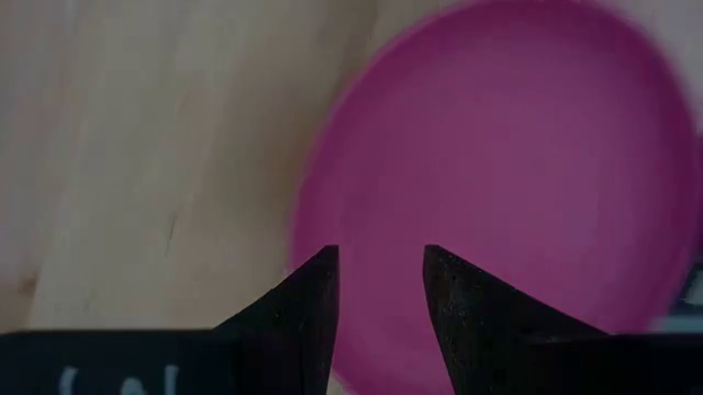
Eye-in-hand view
Aiming the end effector at the pink plate at (493, 165) requires, in the camera image, a move up.
Compared with the jaws, the pink plate at (493, 165) is off to the right.
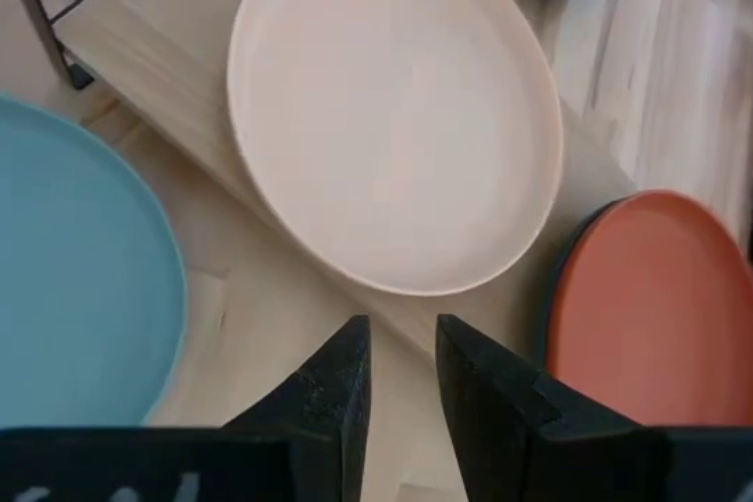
Compared with the jaws, the dark-rimmed plate at (557, 328) is off to the right.
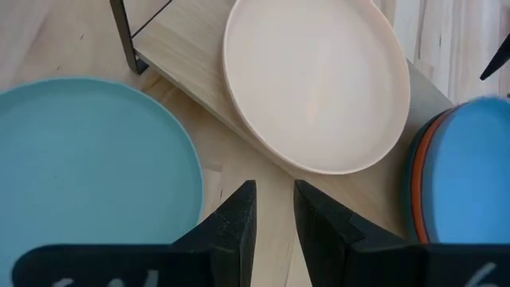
Compared with the jaws, the orange plate at (420, 172) is off to the right.
